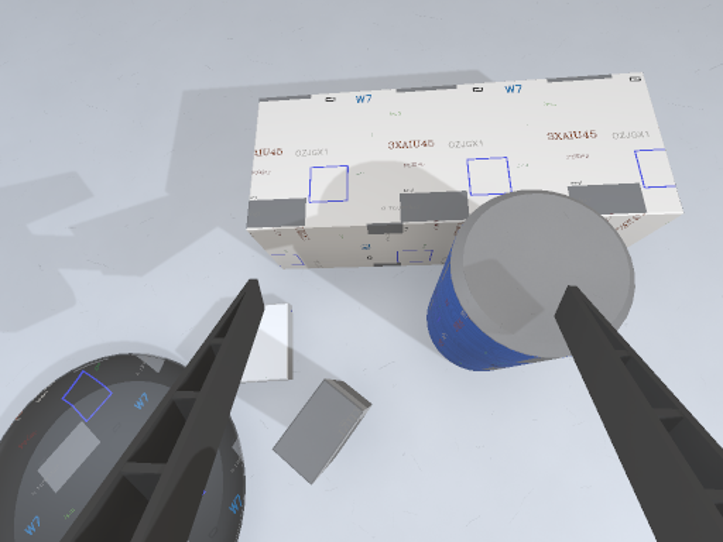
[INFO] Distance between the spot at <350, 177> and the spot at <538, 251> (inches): 4.4 in
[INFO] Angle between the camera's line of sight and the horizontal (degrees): 72°
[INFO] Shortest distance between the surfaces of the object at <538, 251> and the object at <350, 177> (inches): 0.3 in
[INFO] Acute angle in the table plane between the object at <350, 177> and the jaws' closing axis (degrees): 2°
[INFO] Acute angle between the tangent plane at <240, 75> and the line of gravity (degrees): 90°
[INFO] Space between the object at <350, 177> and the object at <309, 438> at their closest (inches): 3.1 in
